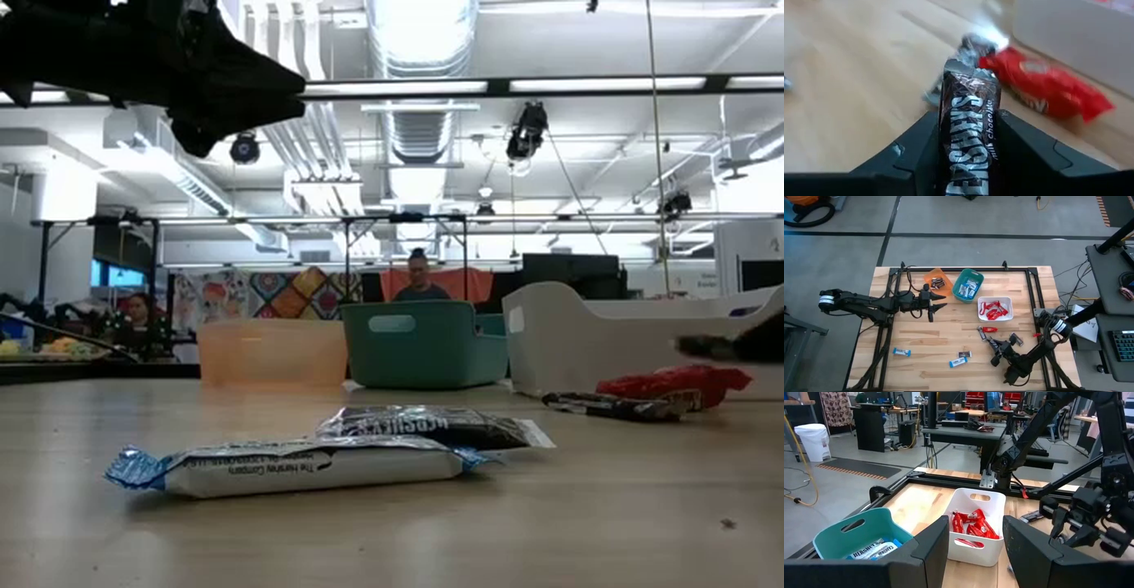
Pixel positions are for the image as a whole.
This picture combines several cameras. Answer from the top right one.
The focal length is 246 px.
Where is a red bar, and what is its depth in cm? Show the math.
Pixel: (1044, 87)
Opposite edges: (980, 57), (1100, 114)
Apparent size = sqrt((1100 - 980)^2 + (114 - 57)^2) = 133 px
Real size: about 8.0 cm
Distance from the camera = focal length * real size / apparent size = 246 * 8.0 / 133 = 14.8 cm
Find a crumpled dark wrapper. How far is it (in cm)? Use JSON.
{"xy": [974, 46], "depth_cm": 19.8}
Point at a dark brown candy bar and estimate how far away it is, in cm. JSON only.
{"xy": [970, 125], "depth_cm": 8.8}
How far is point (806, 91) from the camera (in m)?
0.166
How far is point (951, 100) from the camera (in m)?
0.096
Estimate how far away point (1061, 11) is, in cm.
17.1
